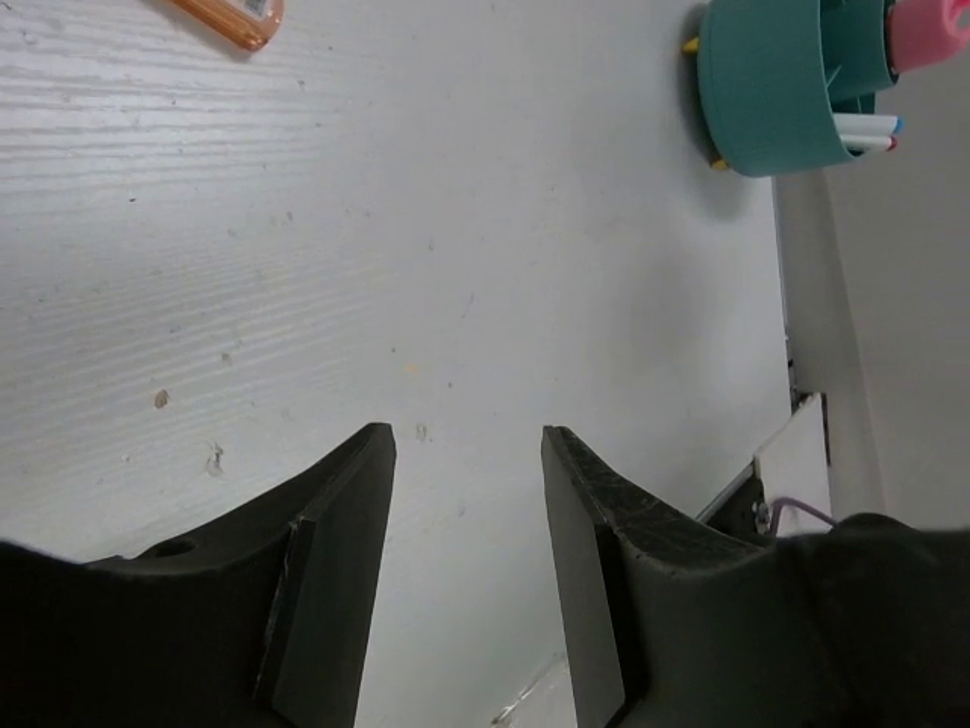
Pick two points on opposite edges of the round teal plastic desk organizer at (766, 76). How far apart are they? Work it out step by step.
Actual size ≈ 11.9 cm
Edge pixels: (699, 87), (881, 87)
Size in pixels = 881 - 699 = 182 px
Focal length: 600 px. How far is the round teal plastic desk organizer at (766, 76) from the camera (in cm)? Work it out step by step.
Distance = focal length · actual size / size in pixels = 600 · 11.9 / 182 = 39.2 cm
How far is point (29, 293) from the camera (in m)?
0.164
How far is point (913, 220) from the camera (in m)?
0.577
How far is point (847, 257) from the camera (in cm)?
62.0
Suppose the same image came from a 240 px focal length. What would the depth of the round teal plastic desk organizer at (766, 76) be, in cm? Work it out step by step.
Distance = focal length · actual size / size in pixels = 240 · 11.9 / 182 = 15.7 cm
